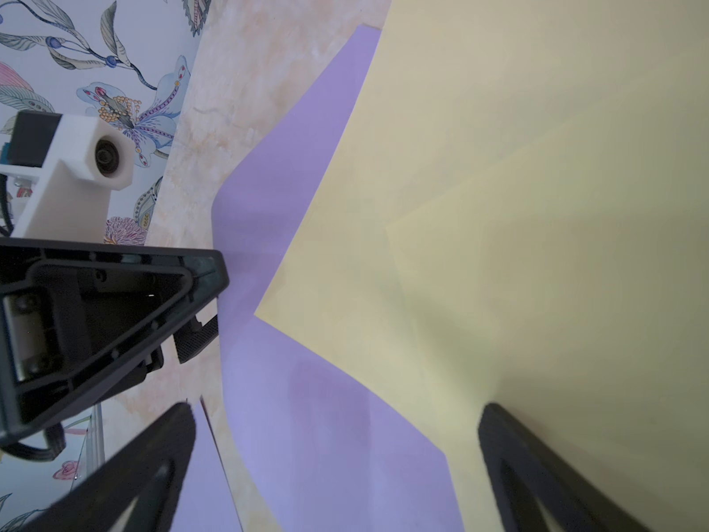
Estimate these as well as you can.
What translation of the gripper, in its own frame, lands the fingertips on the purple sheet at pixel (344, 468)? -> 0.003 metres to the right, 0.050 metres down, 0.017 metres forward
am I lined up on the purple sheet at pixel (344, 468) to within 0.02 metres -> No
